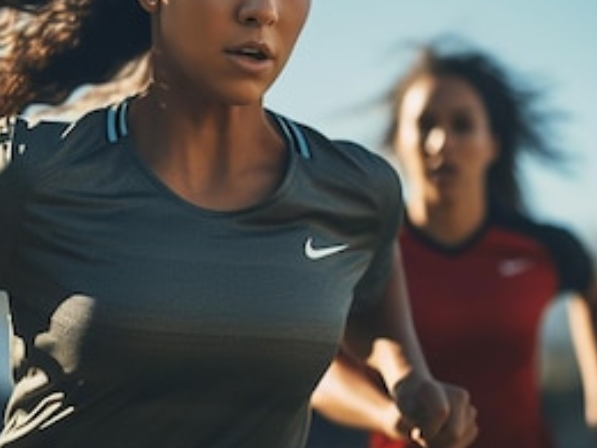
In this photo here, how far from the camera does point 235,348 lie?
3.07m

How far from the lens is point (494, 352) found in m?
5.75

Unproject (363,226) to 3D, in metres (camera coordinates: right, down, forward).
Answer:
(0.13, 0.00, 3.45)

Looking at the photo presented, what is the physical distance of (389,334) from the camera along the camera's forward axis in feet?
11.9

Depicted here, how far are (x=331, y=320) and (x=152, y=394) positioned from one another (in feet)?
1.30

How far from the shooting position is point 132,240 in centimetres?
306

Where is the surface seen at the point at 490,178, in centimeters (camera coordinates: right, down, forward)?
(72, -17, 667)

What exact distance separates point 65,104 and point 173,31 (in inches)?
26.9

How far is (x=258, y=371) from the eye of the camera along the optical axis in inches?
122

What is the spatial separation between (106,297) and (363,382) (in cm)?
124

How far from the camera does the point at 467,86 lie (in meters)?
6.10

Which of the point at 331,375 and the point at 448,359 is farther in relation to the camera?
the point at 448,359

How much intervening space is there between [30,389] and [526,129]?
12.8 ft

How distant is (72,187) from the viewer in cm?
308

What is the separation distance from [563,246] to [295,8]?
3.11 m

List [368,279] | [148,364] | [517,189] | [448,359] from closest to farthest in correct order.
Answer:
[148,364]
[368,279]
[448,359]
[517,189]

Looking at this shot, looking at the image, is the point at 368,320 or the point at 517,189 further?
the point at 517,189

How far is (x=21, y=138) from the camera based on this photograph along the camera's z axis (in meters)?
3.14

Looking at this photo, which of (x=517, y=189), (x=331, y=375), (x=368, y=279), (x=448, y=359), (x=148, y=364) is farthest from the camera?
(x=517, y=189)

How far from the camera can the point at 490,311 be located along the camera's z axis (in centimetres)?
577

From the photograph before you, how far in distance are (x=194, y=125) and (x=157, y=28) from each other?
0.24m

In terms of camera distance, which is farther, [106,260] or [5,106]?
[5,106]

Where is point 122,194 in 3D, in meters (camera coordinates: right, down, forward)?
(-0.31, -0.05, 3.11)
